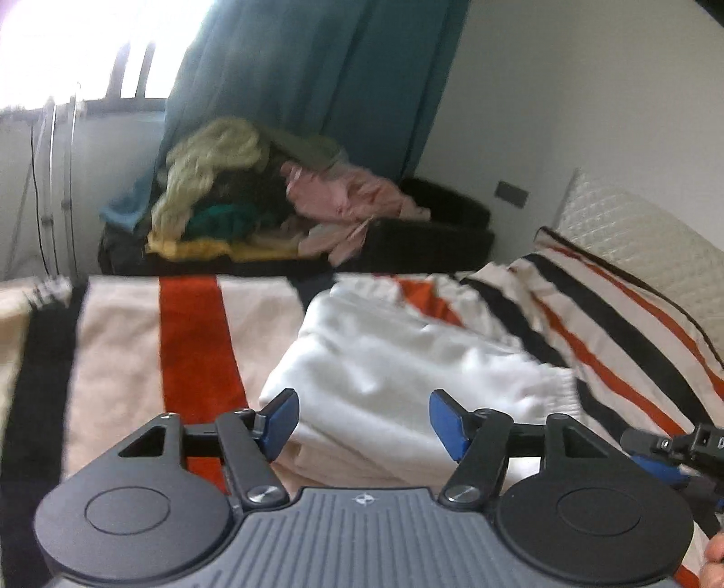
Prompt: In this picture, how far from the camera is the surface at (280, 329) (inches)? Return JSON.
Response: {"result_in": 17.6}

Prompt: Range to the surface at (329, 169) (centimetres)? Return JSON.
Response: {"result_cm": 127.4}

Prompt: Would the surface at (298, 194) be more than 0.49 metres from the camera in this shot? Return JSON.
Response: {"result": true}

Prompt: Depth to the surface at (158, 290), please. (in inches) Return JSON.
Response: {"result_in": 16.4}

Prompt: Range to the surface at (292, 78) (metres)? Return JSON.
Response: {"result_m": 1.227}

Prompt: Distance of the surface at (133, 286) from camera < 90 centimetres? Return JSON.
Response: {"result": true}

